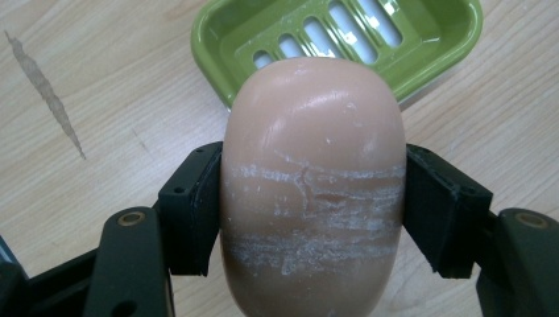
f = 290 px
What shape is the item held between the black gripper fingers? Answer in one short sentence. It is a rounded oval.
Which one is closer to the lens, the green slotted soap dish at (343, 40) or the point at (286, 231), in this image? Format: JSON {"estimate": "point at (286, 231)"}
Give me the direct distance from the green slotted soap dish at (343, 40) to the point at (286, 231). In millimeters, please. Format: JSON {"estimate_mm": 137}
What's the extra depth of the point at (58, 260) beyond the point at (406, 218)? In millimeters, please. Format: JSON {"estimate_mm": 93}
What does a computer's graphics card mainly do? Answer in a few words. Renders images for the display
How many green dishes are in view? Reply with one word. One
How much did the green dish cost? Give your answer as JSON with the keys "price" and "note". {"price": null, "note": "The price can't be told from the photo."}
